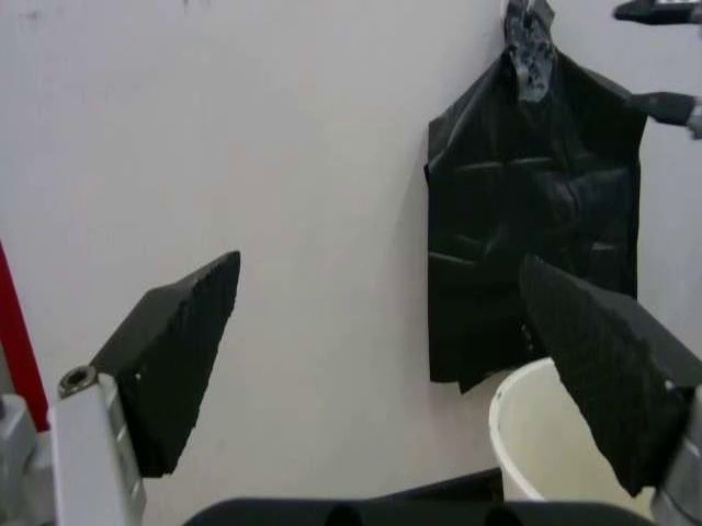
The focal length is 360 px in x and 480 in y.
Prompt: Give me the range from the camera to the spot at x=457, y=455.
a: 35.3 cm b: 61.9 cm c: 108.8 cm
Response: b

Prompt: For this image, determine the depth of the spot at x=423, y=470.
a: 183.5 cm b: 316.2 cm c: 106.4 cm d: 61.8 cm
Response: d

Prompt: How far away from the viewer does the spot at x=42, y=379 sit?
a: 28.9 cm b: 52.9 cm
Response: b

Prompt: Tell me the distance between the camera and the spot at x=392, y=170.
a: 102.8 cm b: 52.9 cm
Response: b

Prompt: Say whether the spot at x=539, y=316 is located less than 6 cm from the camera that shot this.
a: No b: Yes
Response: a

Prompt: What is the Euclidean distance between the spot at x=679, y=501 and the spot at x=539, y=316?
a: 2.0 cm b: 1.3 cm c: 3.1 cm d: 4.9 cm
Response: d

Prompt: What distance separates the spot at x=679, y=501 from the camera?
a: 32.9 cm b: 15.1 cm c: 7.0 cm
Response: c

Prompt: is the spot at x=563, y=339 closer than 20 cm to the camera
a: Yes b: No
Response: a

